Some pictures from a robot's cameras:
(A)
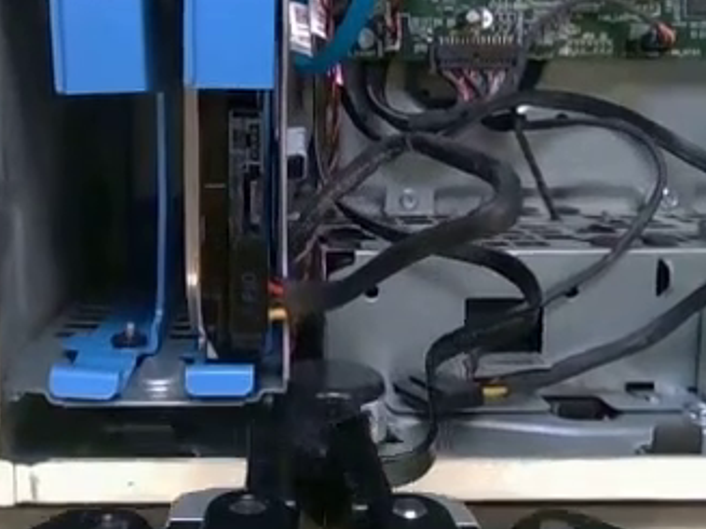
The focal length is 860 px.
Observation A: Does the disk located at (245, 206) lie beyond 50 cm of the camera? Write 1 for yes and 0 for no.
0
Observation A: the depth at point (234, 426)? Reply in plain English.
Maybe 20.6 cm.
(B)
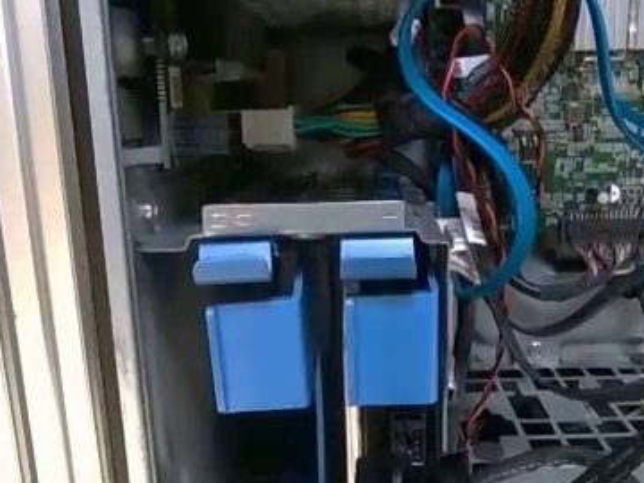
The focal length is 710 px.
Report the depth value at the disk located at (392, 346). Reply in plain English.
About 15.9 cm from the camera.
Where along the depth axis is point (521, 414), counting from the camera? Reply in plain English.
About 26.2 cm.
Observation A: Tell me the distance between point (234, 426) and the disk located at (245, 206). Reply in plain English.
5.3 cm or so.
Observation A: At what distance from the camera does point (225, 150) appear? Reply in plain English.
Looks like 20.2 cm.
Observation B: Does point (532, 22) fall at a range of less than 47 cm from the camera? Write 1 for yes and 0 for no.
1
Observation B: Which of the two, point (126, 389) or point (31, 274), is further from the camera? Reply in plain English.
It's point (31, 274).
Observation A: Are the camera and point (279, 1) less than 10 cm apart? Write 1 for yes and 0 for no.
0
